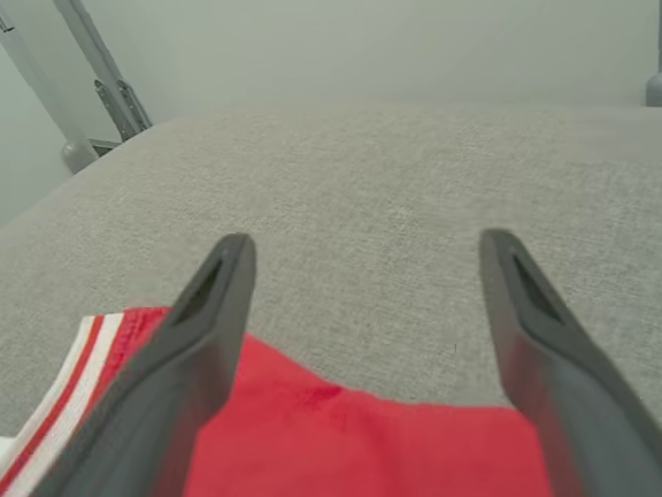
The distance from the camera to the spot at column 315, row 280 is 265 millimetres.
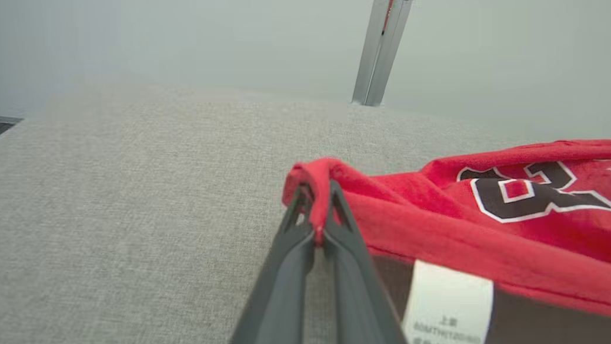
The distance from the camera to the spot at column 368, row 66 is 649 millimetres.
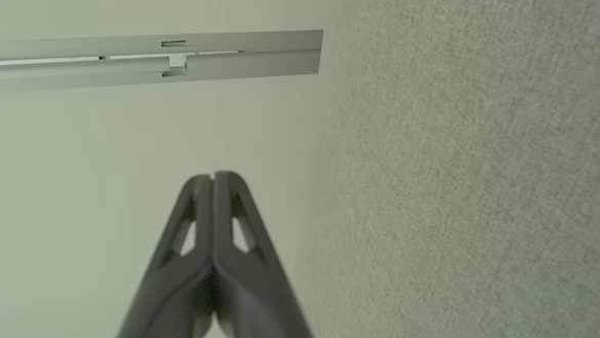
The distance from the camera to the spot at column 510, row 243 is 208 millimetres.
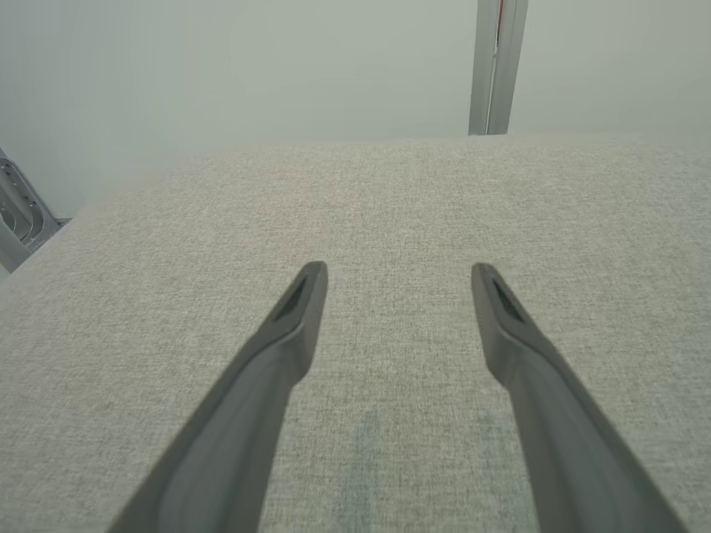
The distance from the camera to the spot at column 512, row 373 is 75 millimetres.
